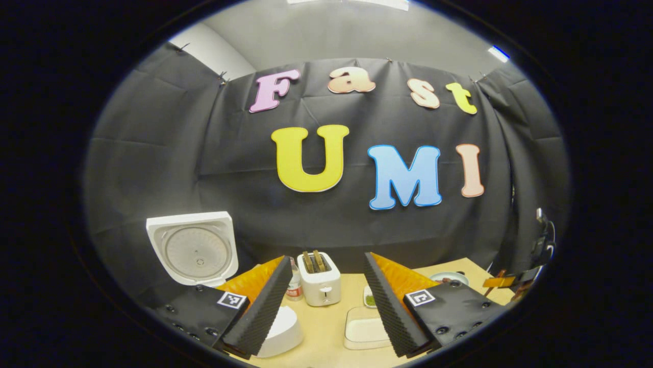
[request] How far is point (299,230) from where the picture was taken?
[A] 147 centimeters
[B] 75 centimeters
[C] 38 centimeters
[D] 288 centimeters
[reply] B
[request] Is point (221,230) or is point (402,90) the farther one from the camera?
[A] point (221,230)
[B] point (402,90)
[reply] B
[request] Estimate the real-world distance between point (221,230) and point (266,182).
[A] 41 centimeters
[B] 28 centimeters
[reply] A
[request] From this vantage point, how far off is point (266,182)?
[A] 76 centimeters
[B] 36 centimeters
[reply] A
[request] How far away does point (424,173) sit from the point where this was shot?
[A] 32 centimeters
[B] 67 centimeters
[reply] B
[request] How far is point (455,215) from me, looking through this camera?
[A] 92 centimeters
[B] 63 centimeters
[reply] B
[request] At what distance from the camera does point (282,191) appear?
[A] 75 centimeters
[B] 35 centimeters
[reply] A
